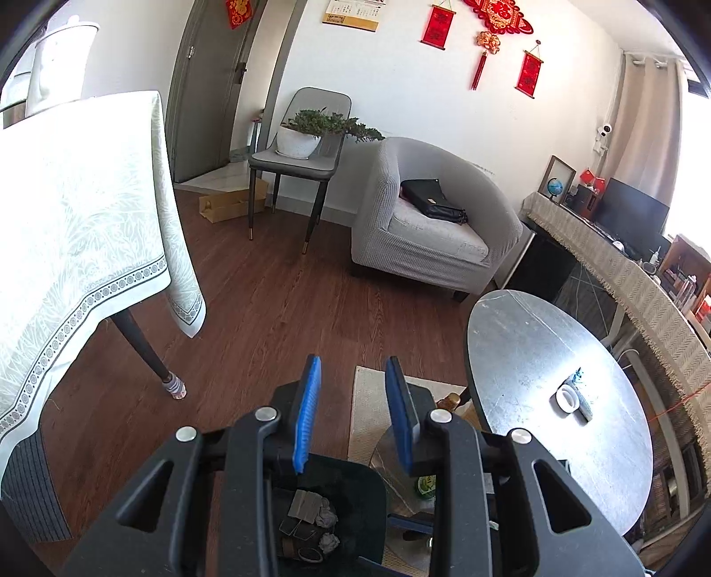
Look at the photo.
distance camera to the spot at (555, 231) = 1218 mm
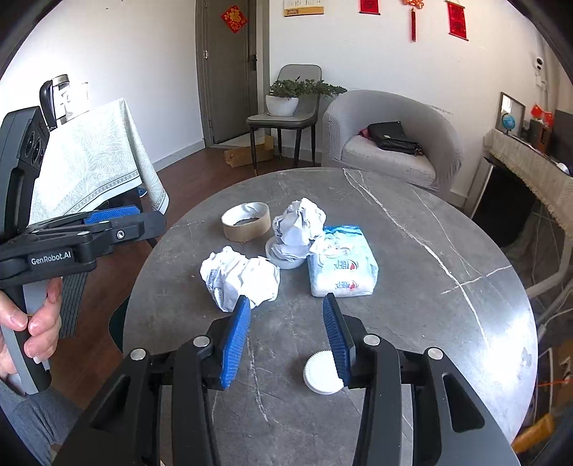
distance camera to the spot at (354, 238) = 206 mm
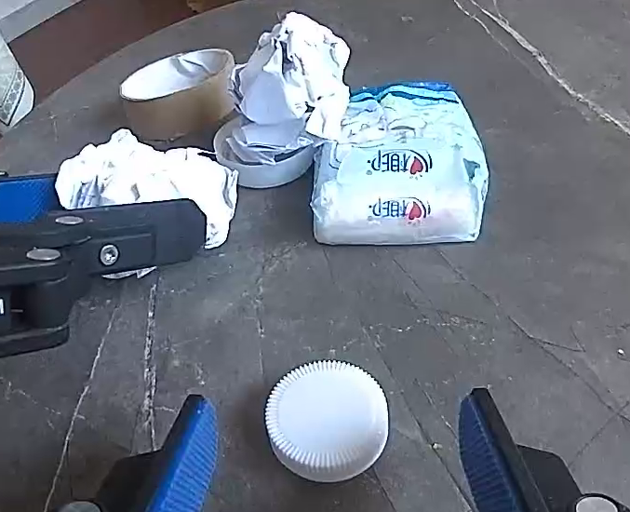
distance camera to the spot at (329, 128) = 192 mm
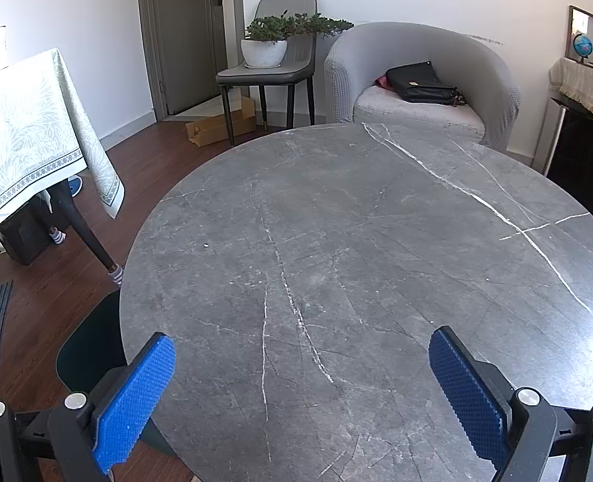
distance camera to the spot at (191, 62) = 2266 mm
